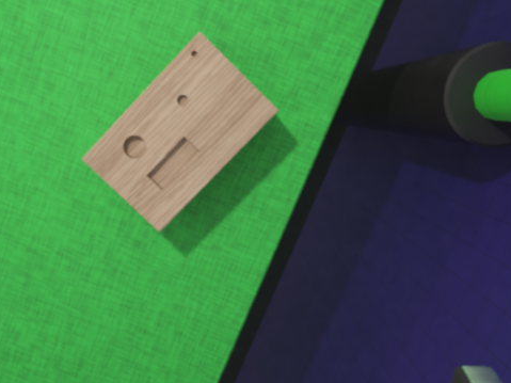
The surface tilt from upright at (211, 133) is 90°.
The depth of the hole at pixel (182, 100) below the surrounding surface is 0.6 centimeters.
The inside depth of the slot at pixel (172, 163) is 0.8 centimeters.
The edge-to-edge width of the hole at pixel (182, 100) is 0.9 centimeters.
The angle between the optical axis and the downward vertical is 9°.
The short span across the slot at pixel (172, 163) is 1.7 centimeters.
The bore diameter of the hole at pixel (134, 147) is 1.9 centimeters.
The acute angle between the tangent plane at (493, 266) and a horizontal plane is 90°.
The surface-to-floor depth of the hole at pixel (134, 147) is 0.9 centimeters.
